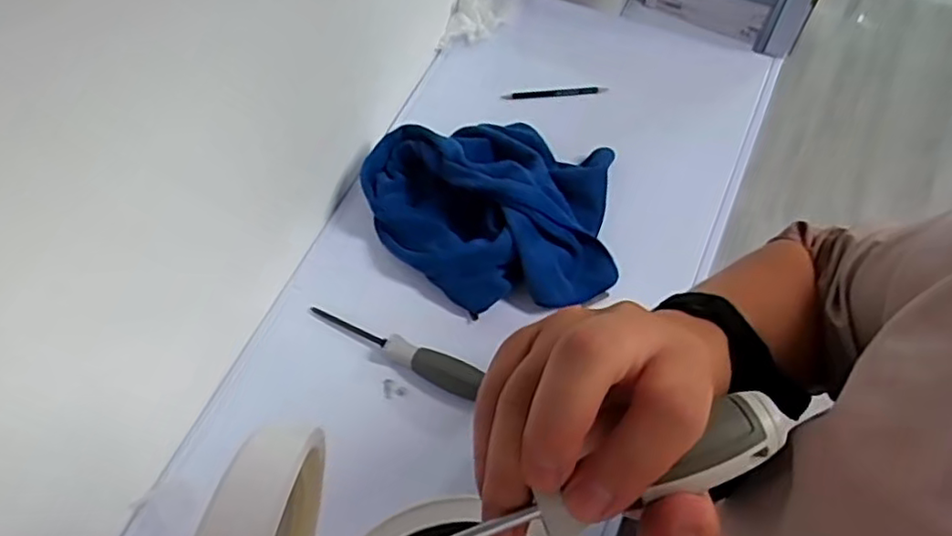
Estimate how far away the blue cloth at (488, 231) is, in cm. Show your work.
Edge pixels: (361, 186), (608, 186)
Real size across the view ≈ 26.3 cm
Size in the image = 608 - 361 = 247 px
Focal length ≈ 660 px
Distance from the camera = focal length × real size / size in the image = 660 × 26.3 / 247 = 70.3 cm
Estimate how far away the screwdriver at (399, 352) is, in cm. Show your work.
Edge pixels: (311, 311), (480, 386)
Real size across the view ≈ 18.4 cm
Size in the image = √((480 - 311)² + (386 - 311)²) = 185 px
Distance from the camera = focal length × real size / size in the image = 660 × 18.4 / 185 = 65.6 cm
